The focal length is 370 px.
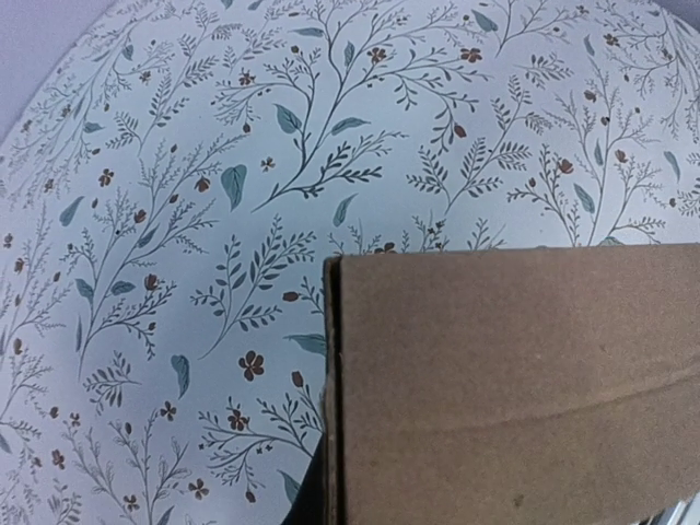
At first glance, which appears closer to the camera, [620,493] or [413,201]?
[620,493]

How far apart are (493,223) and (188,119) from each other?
24.0 centimetres

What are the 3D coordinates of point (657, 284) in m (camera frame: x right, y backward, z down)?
(0.072, -0.065, 0.006)

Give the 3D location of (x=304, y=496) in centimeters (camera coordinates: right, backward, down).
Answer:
(-0.8, -6.3, 4.7)

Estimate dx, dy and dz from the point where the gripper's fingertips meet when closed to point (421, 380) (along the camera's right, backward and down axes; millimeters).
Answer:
(11, 39, -34)

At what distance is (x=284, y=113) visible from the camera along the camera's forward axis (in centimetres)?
25.7

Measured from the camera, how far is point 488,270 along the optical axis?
2.73 inches

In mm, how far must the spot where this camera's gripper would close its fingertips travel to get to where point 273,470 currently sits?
134

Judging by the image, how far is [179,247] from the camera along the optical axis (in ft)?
0.78

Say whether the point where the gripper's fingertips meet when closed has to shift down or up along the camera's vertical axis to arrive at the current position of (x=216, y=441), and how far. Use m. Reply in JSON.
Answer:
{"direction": "down", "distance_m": 0.061}

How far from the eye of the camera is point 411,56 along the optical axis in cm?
26.1

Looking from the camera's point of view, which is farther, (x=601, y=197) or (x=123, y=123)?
(x=123, y=123)

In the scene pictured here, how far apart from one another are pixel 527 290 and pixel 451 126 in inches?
8.04

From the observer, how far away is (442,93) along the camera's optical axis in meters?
0.25

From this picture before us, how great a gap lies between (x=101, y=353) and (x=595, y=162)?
1.261ft

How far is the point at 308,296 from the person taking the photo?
0.22 metres

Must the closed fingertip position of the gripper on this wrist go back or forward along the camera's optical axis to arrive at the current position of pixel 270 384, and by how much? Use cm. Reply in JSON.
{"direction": "forward", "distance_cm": 11.6}

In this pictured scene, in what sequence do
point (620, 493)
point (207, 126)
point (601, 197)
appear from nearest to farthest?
point (620, 493), point (601, 197), point (207, 126)

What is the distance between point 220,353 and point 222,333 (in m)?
0.01

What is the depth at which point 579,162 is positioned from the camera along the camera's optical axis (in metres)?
0.23

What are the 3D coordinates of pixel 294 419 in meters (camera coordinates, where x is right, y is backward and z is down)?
(-0.031, -0.202, 0.094)

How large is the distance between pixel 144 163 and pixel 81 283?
0.353 ft

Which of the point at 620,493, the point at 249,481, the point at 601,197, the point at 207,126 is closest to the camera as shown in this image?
the point at 620,493

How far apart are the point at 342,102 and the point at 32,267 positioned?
0.30m

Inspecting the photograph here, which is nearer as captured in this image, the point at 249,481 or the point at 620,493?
the point at 620,493

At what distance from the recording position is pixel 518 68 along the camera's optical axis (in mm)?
250

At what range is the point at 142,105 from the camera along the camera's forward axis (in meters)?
0.28
